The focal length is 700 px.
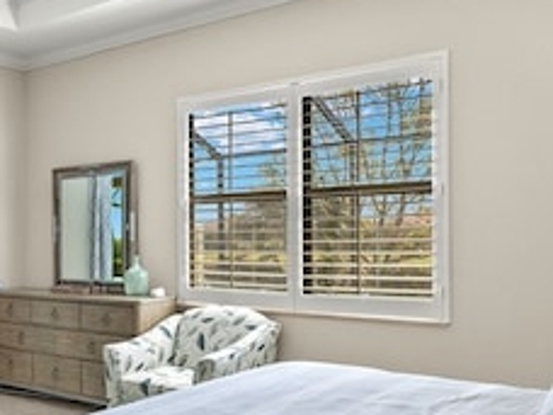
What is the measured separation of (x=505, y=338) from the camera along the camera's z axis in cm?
418

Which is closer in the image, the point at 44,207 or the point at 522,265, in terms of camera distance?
the point at 522,265

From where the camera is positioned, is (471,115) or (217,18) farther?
(217,18)

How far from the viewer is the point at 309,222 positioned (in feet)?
15.6

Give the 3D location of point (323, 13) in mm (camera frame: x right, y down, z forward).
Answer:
(245, -1214, 4754)

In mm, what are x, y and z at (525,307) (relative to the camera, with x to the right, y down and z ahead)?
(1238, 538, 4149)

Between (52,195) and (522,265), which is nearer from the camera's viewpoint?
(522,265)

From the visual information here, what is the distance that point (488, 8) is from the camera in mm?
4294

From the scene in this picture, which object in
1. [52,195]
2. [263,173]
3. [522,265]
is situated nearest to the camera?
[522,265]

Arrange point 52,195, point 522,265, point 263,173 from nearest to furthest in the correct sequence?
point 522,265 < point 263,173 < point 52,195

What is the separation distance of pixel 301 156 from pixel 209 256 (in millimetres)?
976

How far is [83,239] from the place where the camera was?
5642 mm

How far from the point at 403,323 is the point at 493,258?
61cm

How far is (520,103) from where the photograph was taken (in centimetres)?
420

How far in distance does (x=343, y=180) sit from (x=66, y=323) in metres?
2.27

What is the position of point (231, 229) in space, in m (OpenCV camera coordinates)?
(-0.34, 0.16, 5.04)

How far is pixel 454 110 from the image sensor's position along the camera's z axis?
4.36m

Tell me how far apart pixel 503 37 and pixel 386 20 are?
649mm

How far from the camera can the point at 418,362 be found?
436 cm

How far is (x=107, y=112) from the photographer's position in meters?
5.59

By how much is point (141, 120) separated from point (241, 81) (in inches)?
35.5

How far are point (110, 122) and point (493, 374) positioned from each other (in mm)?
3236

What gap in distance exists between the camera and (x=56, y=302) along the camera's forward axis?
517 centimetres
